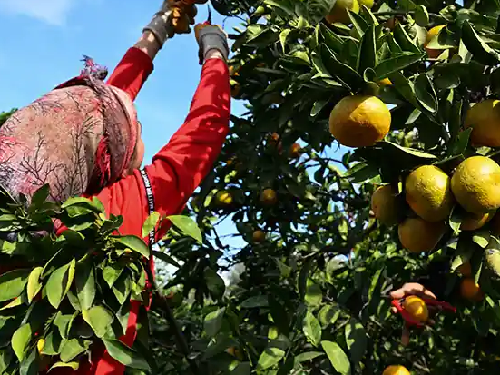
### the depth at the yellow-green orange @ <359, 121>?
45.5 inches

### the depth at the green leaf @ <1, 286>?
47.5 inches

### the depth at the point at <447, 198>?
44.9 inches

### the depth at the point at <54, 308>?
48.0 inches

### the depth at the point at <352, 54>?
45.9 inches

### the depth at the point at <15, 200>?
48.9 inches

